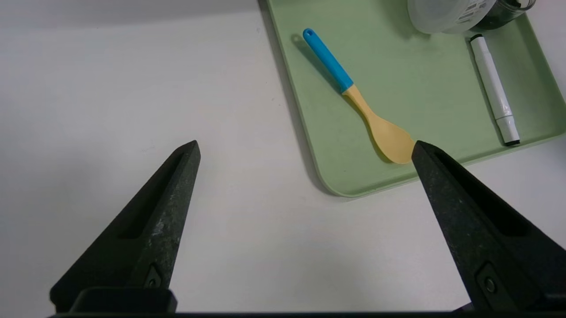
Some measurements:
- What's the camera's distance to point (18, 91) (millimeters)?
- 247 millimeters
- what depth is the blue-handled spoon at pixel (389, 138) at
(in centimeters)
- 31.7 centimeters
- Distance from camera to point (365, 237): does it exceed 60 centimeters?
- nope
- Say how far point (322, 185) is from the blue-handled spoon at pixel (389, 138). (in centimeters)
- 9.6 centimeters
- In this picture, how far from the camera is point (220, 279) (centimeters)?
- 25.3 centimeters
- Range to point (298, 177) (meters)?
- 0.290 meters
